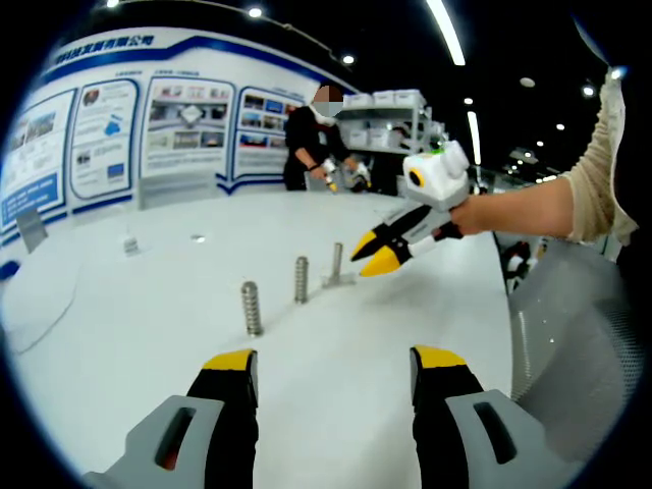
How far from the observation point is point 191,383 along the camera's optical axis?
0.126 metres

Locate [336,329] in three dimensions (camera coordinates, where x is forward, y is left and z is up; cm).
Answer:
(21.8, -0.8, -8.5)

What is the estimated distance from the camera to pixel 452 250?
0.515m

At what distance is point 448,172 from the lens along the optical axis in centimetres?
21.3

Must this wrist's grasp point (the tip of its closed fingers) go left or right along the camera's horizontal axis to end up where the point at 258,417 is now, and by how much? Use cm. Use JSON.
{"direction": "left", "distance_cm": 5.5}

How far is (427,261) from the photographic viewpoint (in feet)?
1.390

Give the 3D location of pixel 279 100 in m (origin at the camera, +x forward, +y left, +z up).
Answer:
(2.078, 0.593, 1.770)

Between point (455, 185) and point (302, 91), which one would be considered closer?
point (455, 185)

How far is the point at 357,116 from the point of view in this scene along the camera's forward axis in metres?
2.602

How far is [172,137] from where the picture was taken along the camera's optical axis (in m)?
1.383

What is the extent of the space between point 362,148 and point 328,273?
2.437 m

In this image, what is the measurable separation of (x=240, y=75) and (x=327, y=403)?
102.62 inches

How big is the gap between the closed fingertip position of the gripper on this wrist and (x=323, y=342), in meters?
0.089

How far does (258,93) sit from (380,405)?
8.685 feet

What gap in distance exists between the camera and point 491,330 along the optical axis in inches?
8.31

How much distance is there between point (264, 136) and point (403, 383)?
2554mm

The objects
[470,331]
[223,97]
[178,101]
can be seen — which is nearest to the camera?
[470,331]

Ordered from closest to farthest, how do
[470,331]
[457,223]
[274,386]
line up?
[274,386] → [470,331] → [457,223]

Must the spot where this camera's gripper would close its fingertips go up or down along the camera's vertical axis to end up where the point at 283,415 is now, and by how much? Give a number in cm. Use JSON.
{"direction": "down", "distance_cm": 6.1}

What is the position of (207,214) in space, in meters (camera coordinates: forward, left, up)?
(0.642, 0.413, 0.118)

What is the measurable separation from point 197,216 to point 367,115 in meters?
2.686

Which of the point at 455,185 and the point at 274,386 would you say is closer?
the point at 274,386

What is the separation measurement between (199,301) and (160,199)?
2.831ft

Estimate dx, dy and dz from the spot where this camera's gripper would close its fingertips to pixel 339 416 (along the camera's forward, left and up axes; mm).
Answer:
(8, -4, -63)

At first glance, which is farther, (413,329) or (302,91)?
(302,91)

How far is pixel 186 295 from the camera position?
23.4 centimetres

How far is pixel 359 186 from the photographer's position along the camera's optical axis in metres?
1.547
